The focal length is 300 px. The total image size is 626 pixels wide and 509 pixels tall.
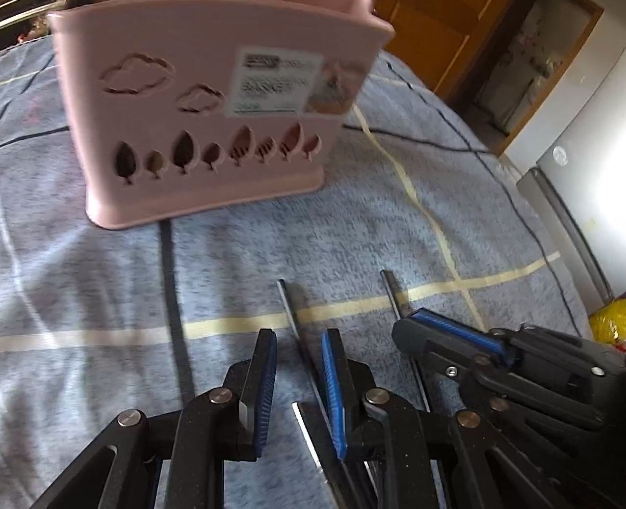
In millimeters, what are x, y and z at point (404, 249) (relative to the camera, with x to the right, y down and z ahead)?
(56, -3, 182)

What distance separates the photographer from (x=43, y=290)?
0.316 ft

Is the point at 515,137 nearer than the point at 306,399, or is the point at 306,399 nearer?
the point at 306,399

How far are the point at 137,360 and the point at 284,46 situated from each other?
138mm

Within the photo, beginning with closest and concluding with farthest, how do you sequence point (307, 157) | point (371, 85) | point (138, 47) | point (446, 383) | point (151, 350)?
1. point (138, 47)
2. point (151, 350)
3. point (446, 383)
4. point (307, 157)
5. point (371, 85)

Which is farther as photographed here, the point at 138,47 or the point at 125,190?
the point at 125,190

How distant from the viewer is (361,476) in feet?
0.34

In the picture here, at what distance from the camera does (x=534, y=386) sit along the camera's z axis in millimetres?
85

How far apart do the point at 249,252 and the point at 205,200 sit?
1.47 inches

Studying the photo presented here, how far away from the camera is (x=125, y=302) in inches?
4.39

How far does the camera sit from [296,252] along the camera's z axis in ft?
0.51

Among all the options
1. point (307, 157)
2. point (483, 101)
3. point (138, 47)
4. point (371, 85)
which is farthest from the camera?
point (483, 101)

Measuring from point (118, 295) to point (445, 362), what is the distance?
0.479 feet

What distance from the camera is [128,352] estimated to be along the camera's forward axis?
102 mm

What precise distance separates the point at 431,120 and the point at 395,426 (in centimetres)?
35.6

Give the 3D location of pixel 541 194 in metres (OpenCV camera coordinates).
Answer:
(0.705, -0.188, 0.718)

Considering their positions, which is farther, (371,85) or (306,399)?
(371,85)

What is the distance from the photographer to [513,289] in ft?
0.67

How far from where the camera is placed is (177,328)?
11.5 cm

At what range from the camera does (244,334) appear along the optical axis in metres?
0.12

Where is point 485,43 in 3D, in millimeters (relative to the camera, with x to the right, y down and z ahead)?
(1015, -1227, 1220)

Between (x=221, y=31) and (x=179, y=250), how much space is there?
0.10m

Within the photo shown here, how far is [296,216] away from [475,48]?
184.9 cm
